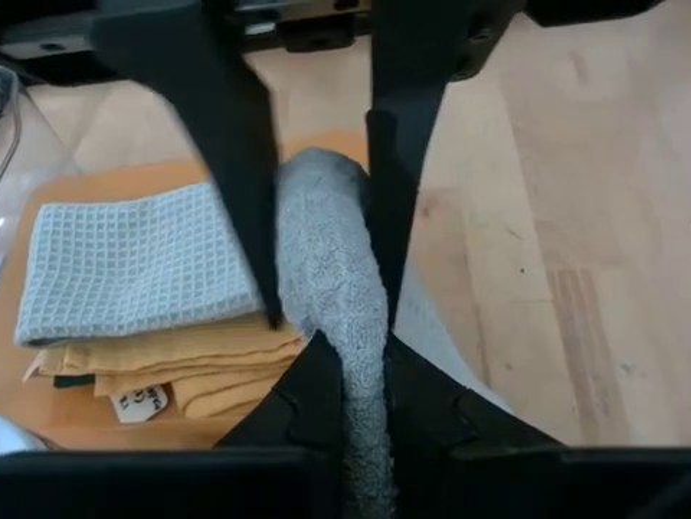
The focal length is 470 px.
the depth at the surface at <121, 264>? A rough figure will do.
27 cm
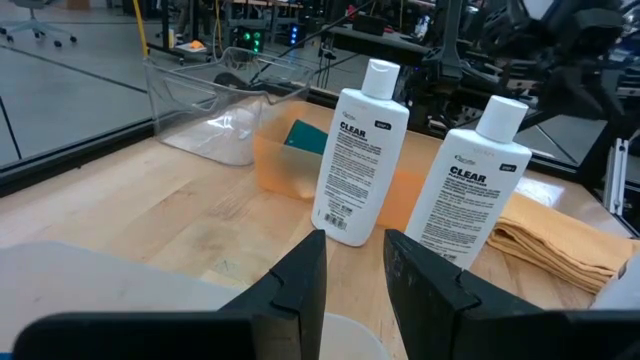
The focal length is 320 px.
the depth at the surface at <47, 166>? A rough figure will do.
33 cm
